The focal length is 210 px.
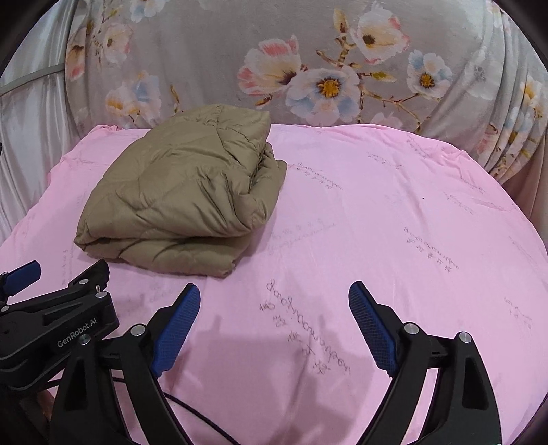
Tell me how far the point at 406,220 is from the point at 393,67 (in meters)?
0.47

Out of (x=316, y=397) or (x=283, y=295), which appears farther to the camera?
(x=283, y=295)

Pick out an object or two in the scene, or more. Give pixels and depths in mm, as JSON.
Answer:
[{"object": "folded tan quilted jacket", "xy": [185, 192], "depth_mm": 183}, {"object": "pink bedsheet", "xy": [377, 223], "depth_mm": 283}, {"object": "bed", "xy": [377, 205], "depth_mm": 317}]

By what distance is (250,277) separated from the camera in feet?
0.70

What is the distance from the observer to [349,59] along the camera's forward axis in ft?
1.33

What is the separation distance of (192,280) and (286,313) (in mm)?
102

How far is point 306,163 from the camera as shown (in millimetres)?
415

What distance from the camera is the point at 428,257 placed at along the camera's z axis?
9.00 inches

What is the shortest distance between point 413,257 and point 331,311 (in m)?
0.14

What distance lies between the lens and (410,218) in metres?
0.29

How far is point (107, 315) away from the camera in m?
0.08

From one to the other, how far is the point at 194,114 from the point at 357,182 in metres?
0.32

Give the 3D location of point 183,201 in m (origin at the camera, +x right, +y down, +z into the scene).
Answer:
(-0.084, -0.026, 0.179)

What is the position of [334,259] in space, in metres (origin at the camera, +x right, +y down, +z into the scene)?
(0.066, 0.033, 0.233)

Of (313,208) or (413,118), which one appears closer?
(313,208)

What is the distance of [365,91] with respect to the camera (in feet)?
1.57

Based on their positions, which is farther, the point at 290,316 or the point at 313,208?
the point at 313,208

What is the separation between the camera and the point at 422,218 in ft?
0.95
